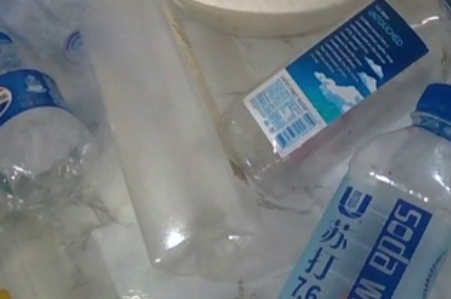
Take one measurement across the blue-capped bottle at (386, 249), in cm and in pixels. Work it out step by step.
True size ≈ 5.5 cm
Edges: (322, 218), (437, 275)
Size in pixels = √((437 - 322)² + (275 - 218)²) = 128 px
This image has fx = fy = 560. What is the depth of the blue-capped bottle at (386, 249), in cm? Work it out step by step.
Depth = focal length · true size / size in pixels = 560 · 5.5 / 128 = 24.1 cm
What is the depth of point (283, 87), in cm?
29.0
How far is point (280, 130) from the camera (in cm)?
28.4
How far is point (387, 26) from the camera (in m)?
0.281
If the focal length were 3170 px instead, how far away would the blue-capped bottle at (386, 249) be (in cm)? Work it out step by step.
Depth = focal length · true size / size in pixels = 3170 · 5.5 / 128 = 136.2 cm
